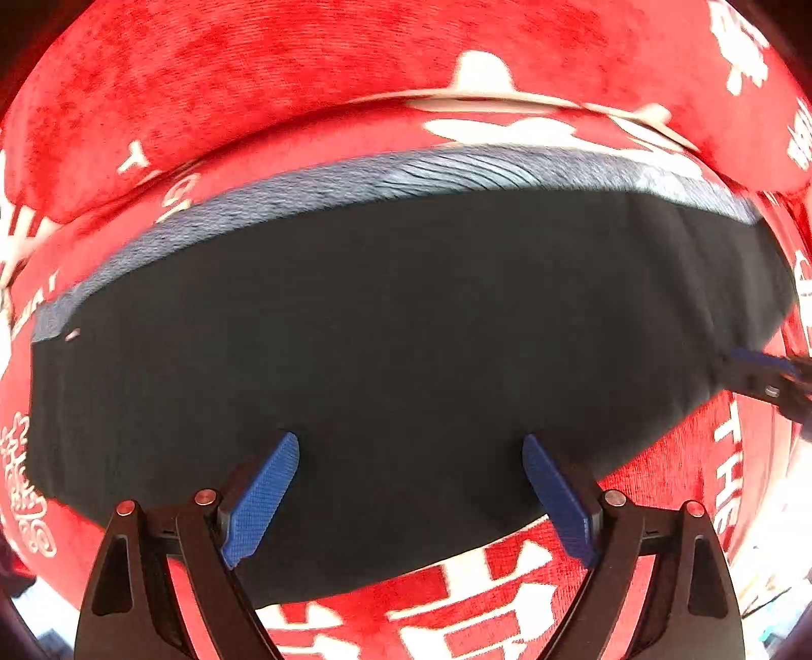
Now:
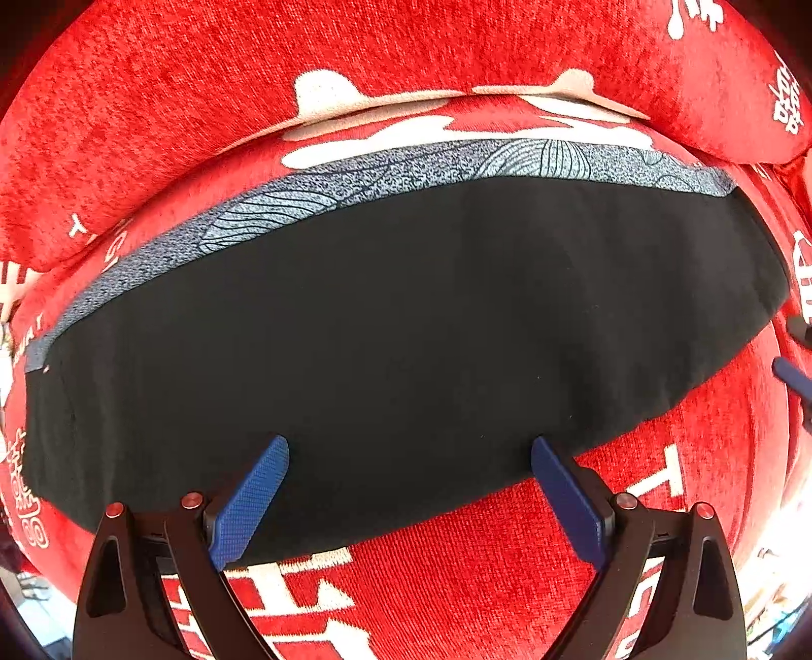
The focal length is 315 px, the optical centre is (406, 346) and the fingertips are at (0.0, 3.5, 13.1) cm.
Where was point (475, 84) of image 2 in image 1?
[589, 101]
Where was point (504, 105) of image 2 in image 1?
[599, 122]
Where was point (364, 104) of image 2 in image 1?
[505, 95]
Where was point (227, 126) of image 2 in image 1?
[380, 75]
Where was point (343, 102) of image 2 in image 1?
[493, 88]
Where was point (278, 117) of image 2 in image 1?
[434, 82]
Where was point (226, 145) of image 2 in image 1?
[369, 95]
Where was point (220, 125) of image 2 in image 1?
[375, 72]
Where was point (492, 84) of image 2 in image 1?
[600, 104]
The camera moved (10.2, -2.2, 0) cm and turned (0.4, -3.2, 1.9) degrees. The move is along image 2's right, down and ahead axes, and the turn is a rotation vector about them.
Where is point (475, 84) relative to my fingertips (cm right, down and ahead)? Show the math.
In image 1: (589, 101)
Lens distortion: too large to triangulate
Depth by eye ≈ 15.5 cm
Right of the camera ≈ 4.7 cm
Down from the camera ≈ -17.9 cm
Offset = (right, down, depth) - fingertips = (4.7, -17.9, 15.5) - (0.0, 3.5, 13.1) = (4.7, -21.4, 2.4) cm
Between the fingers? no
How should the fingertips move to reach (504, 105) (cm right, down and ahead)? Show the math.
In image 1: (599, 122)
Lens distortion: too large to triangulate
Depth by eye ≈ 17.4 cm
Right of the camera ≈ 7.2 cm
Down from the camera ≈ -17.8 cm
Offset = (right, down, depth) - fingertips = (7.2, -17.8, 17.4) - (0.0, 3.5, 13.1) = (7.2, -21.3, 4.3) cm
Between the fingers? no
